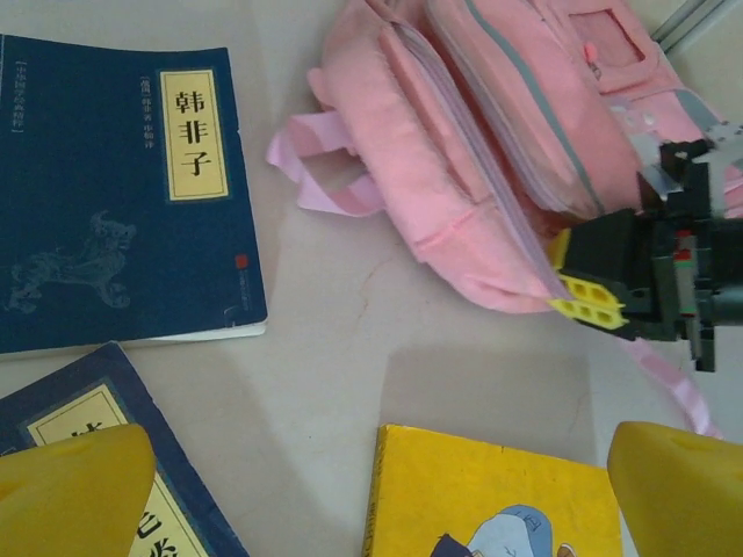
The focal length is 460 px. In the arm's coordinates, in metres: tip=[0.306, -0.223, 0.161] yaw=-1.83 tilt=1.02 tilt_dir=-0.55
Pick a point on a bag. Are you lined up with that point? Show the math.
Bag: at (464, 152)
Going straight down, the gripper lands at: (250, 494)
Gap right in the image ≈ 0.086 m
Gap up in the image ≈ 0.174 m
Image right, in the arm's axes = (cos(yaw), sin(yaw)) = (cos(-1.83), sin(-1.83)) = (-0.256, -0.967)
Image up, in the arm's axes = (-sin(yaw), cos(yaw)) = (0.967, -0.256)
Move = gap right * image right + gap up * image up = 0.086 * (-0.256, -0.967) + 0.174 * (0.967, -0.256) = (0.146, -0.128) m
Target = tip + move = (0.306, -0.223) + (0.146, -0.128) = (0.452, -0.351) m
Distance to move = sqrt(0.146^2 + (-0.128)^2) = 0.194 m
Lined up (within 0.02 m)? 0.194 >= 0.02, so no
